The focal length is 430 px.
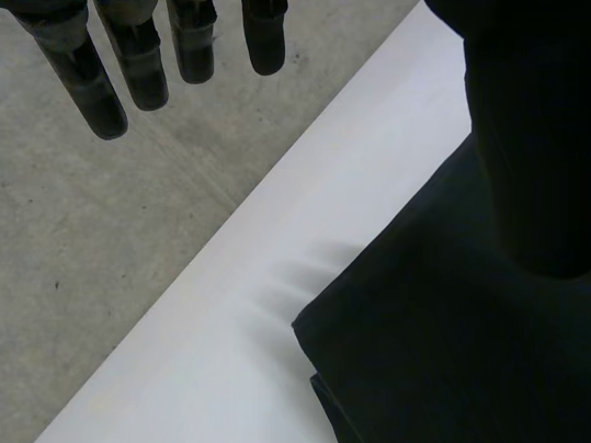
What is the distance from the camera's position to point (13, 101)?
44.5 cm

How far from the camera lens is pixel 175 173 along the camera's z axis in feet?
1.728

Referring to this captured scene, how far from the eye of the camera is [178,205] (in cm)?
53.0

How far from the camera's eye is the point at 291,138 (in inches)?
23.44

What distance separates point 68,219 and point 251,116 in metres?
0.258

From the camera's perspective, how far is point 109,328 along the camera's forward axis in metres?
0.498

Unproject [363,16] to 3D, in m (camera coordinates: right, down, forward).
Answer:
(0.099, -0.300, 0.641)

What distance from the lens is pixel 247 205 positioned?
543mm

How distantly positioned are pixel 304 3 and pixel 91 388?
55.5 centimetres

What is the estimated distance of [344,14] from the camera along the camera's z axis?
62.6cm

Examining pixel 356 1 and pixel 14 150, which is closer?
pixel 14 150

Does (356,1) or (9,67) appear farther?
(356,1)

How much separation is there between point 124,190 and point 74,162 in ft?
0.202

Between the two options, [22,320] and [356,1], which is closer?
[22,320]

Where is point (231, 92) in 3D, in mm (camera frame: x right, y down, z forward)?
(-82, -166, 555)

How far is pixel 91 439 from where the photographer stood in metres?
0.377

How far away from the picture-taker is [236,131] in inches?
22.05

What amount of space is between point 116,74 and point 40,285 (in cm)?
25.5

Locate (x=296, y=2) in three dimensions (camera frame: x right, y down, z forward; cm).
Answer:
(0.1, -29.7, 59.1)

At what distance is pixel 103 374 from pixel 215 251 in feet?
0.606

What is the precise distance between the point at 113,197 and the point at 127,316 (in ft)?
0.469
